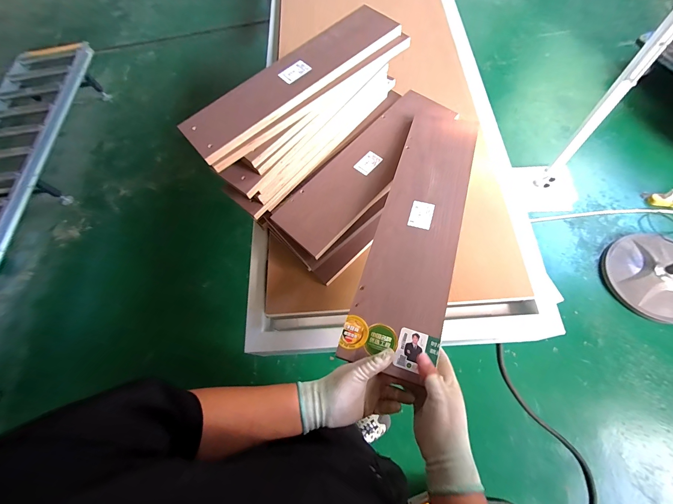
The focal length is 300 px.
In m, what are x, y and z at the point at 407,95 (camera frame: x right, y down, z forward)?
(0.186, -0.410, 0.785)

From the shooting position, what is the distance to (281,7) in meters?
1.243

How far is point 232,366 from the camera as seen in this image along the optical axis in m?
1.499

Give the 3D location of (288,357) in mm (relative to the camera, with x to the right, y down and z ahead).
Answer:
(-238, 522, 1480)

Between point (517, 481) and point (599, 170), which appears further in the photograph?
point (599, 170)

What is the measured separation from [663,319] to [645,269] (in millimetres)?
245

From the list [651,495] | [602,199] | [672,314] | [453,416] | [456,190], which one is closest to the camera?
[453,416]

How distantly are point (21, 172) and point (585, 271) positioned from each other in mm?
3033

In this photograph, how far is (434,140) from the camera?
2.198 feet

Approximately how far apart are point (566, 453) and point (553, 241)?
1005mm

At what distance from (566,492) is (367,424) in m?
0.816

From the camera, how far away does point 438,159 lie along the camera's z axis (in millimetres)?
642

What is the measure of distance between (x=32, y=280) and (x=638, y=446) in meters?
3.100

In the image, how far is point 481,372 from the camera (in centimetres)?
136.7

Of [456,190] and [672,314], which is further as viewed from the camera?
[672,314]

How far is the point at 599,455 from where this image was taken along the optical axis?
4.081ft

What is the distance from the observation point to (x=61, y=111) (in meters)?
1.856

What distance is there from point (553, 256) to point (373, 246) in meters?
1.529

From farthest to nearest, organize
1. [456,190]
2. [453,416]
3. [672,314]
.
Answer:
1. [672,314]
2. [456,190]
3. [453,416]

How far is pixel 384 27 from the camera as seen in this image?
25.44 inches

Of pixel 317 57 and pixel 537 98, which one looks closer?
pixel 317 57

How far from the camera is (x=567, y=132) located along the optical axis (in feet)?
6.210

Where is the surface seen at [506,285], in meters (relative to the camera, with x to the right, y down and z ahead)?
(0.372, 0.073, 0.658)
